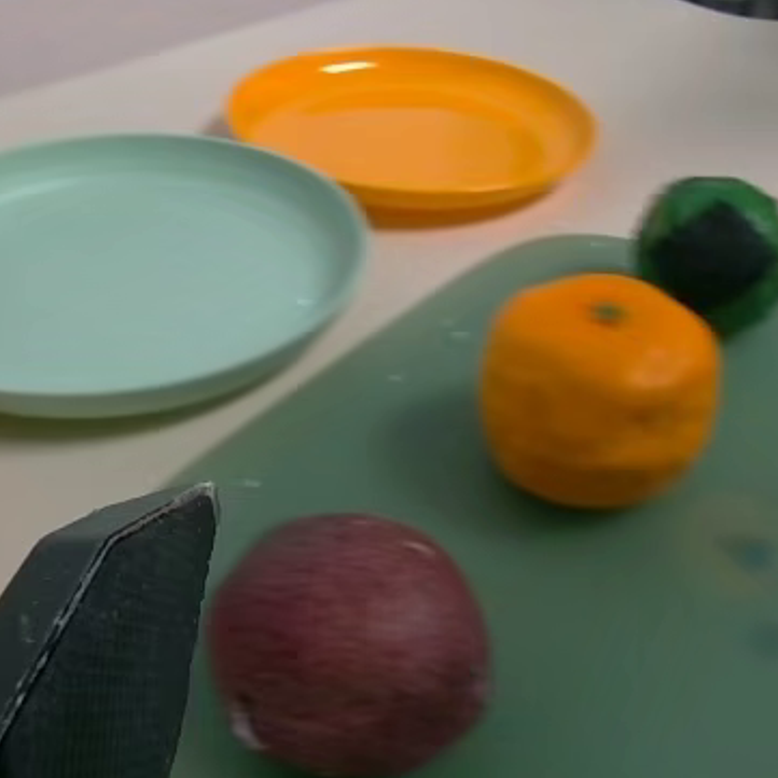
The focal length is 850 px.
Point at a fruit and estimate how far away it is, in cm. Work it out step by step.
Location: (345, 634)
Endpoints: (210, 646), (488, 646)
Span in pixels = 488 - 210 = 278 px
True span ≈ 5.5 cm
Distance from the camera = focal length × true span / span in pixels = 850 × 5.5 / 278 = 16.8 cm
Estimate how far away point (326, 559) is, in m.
0.166
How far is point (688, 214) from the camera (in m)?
0.305
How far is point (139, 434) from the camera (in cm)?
27.3
